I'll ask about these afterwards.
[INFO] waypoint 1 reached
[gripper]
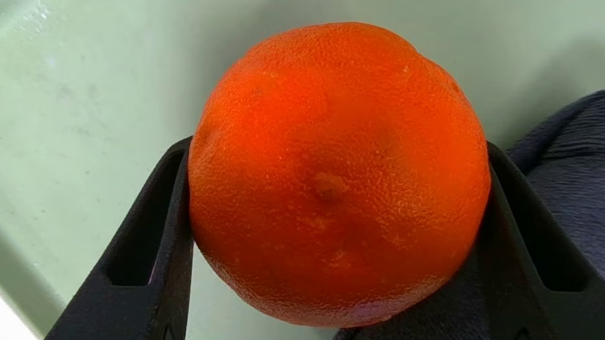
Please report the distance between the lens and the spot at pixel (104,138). Around 6.2 inches
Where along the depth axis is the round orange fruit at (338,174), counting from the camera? Around 3.2 inches
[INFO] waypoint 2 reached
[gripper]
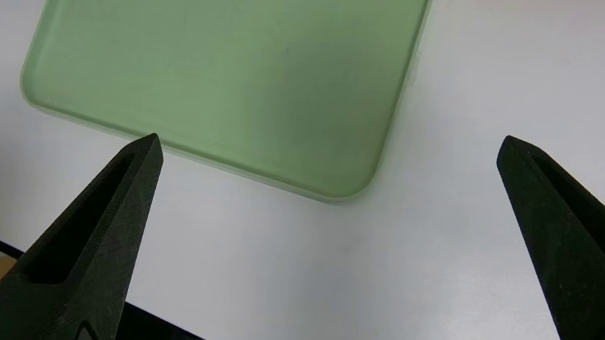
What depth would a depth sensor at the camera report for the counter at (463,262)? Around 12.9 inches
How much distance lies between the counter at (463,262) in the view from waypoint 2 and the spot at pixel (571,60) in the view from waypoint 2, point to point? Around 6.7 inches
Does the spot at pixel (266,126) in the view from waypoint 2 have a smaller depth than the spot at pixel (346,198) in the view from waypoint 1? No
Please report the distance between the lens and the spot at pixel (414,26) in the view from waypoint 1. Around 5.9 inches
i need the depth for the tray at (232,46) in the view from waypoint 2 Around 15.8 inches
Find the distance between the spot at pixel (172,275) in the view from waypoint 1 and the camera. Around 3.4 inches
